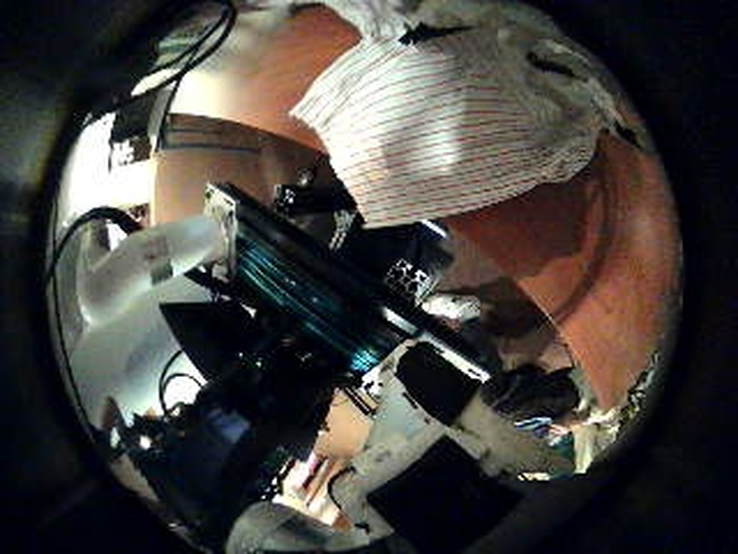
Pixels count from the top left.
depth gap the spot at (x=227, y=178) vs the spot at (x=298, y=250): 941 mm
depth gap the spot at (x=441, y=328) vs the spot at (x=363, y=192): 111 mm
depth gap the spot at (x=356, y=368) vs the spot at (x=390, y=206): 174 mm
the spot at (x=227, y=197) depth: 240 mm
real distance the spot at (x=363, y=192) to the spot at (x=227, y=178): 1786 mm
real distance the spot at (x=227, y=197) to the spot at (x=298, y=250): 179 mm
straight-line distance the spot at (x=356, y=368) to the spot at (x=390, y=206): 272 mm
